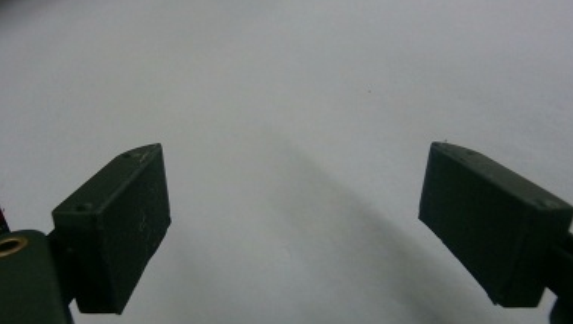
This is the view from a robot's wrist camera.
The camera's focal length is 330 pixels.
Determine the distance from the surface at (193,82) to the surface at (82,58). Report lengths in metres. About 0.11 metres
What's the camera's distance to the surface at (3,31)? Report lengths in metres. About 0.30 metres
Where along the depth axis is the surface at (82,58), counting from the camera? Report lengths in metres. About 0.24 metres
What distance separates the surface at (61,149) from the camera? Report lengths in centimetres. About 20 centimetres
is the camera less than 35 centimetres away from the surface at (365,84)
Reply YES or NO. YES
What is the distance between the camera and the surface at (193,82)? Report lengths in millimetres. About 202 millimetres
